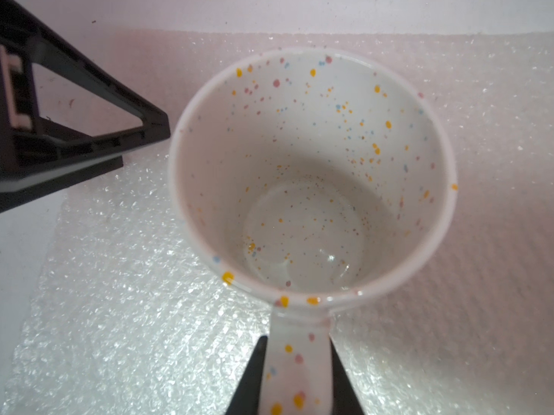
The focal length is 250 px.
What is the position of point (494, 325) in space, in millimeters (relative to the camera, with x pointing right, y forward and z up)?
(133, 144, -68)

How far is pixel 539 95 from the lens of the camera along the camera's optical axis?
0.160m

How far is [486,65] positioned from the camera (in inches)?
6.76

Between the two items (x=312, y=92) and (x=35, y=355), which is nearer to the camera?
(x=312, y=92)

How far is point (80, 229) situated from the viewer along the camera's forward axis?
8.50 inches

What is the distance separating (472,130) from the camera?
166 mm

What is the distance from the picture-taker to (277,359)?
0.063 metres

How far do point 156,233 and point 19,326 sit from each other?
122mm

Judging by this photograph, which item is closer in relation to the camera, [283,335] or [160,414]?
[283,335]

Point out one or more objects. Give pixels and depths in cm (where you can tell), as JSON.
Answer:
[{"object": "wrap", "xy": [515, 222], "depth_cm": 15.1}, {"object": "mug", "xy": [311, 165]}]

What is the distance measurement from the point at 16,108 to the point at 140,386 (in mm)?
167

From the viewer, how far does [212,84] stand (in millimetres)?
81

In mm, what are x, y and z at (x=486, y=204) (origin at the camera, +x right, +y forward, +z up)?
(139, 156, 2)

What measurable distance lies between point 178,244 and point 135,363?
0.260ft

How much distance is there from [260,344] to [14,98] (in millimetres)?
130

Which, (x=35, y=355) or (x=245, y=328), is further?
(x=35, y=355)

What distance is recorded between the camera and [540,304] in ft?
0.461

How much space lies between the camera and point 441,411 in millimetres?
143
